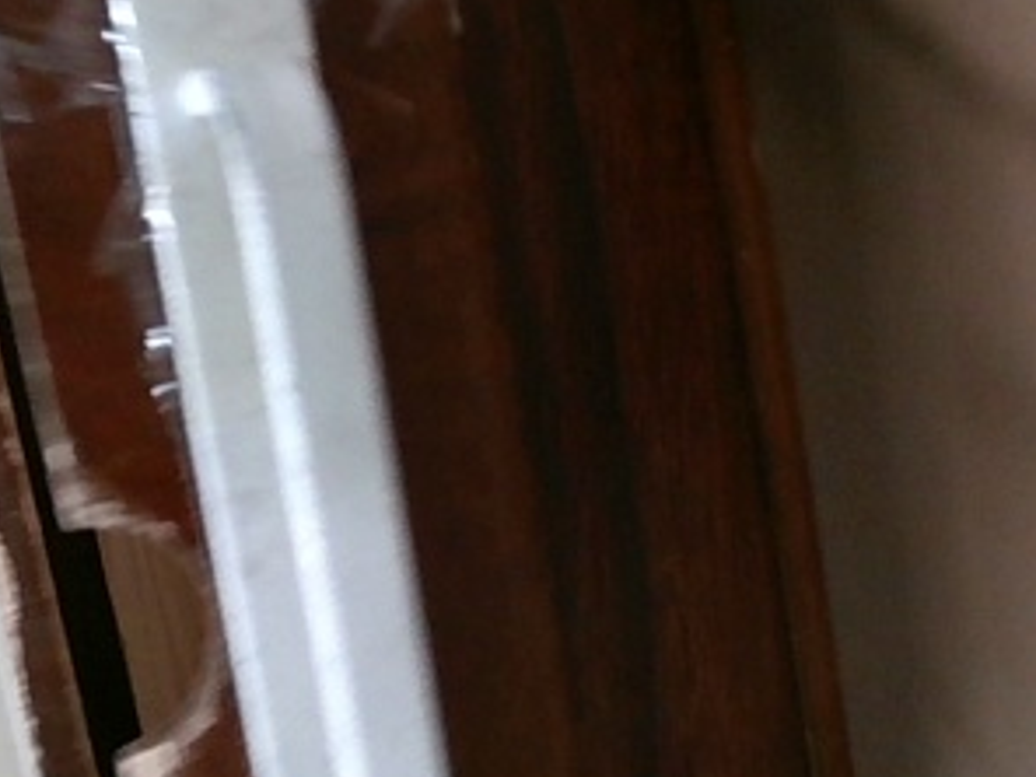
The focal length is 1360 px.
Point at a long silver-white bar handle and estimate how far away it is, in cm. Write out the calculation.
Location: (285, 537)
Opposite edges: (210, 552), (403, 515)
Size in pixels = sqrt((403 - 210)^2 + (552 - 515)^2) = 197 px
Real size ≈ 3.3 cm
Distance = focal length * real size / size in pixels = 1360 * 3.3 / 197 = 22.8 cm
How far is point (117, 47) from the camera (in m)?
0.217
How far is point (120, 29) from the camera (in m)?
0.216
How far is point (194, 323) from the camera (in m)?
0.220
